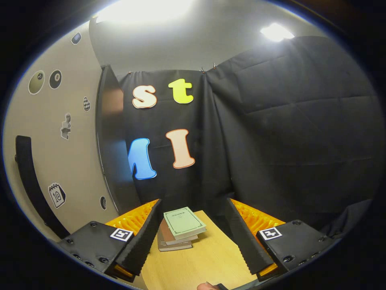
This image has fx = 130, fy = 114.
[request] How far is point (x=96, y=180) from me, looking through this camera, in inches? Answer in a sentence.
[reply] Measured from the camera, point (x=96, y=180) is 10.4 inches away.
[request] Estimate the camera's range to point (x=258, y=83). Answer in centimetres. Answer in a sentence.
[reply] From the viewpoint of this photo, point (x=258, y=83) is 59.4 centimetres away.
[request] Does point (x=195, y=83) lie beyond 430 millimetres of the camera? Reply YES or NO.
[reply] YES
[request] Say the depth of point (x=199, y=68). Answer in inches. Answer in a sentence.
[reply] The camera is separated from point (x=199, y=68) by 41.7 inches.
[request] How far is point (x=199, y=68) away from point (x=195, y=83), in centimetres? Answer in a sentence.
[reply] Measured in 3D, the distance from point (x=199, y=68) to point (x=195, y=83) is 25.8 centimetres.
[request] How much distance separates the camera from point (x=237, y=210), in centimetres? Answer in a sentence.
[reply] The camera is separated from point (x=237, y=210) by 10.6 centimetres.
